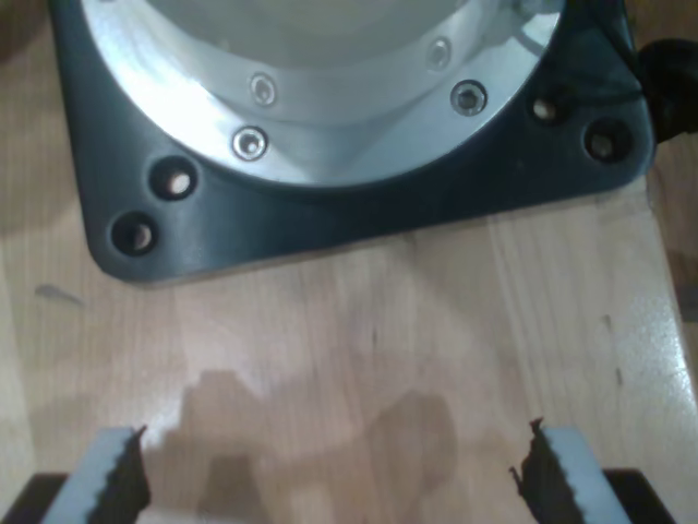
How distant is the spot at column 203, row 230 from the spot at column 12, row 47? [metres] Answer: 0.074
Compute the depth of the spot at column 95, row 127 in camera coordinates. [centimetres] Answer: 17.2
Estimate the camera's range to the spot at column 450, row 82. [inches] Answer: 6.2
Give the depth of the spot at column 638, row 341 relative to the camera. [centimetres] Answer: 17.0
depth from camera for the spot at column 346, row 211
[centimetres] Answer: 16.9
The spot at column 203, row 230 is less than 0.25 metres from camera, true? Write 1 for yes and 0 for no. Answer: 1
